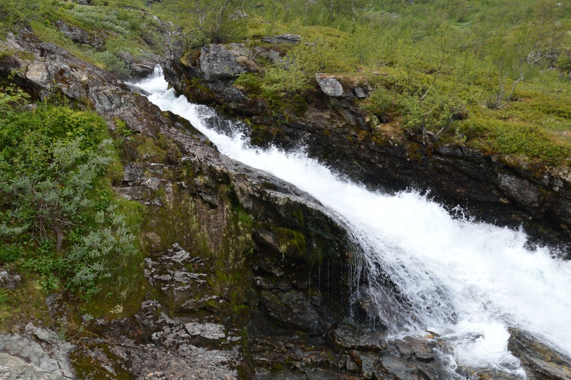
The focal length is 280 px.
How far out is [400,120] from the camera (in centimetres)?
1598

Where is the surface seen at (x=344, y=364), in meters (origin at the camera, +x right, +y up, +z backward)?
(1.64, -4.83, -7.71)

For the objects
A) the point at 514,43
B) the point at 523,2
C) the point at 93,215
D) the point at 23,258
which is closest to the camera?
the point at 23,258

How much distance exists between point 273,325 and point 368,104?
13.5m

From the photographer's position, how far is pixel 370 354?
8.16m

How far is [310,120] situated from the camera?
17406 millimetres

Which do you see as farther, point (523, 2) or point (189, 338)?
point (523, 2)

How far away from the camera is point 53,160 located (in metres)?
7.55

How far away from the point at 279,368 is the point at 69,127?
9625mm

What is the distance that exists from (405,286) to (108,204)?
10.4 meters

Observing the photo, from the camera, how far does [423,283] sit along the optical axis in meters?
10.8

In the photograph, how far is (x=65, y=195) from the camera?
6809 millimetres

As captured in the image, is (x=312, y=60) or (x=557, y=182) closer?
(x=557, y=182)

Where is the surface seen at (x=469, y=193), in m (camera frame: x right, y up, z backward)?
(9.37, -0.16, -14.16)

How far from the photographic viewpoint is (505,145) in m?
13.5

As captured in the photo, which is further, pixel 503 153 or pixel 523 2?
pixel 523 2

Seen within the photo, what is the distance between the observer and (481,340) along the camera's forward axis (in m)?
9.15

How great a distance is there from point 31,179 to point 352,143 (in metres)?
14.2

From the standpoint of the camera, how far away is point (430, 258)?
1210 cm

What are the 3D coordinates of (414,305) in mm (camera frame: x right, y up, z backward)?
(4734, -4226, -10242)

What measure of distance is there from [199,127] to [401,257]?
1329 centimetres

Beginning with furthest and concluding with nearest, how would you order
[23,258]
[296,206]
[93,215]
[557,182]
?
[557,182] > [296,206] > [93,215] > [23,258]

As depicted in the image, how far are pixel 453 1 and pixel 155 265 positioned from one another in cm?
8791
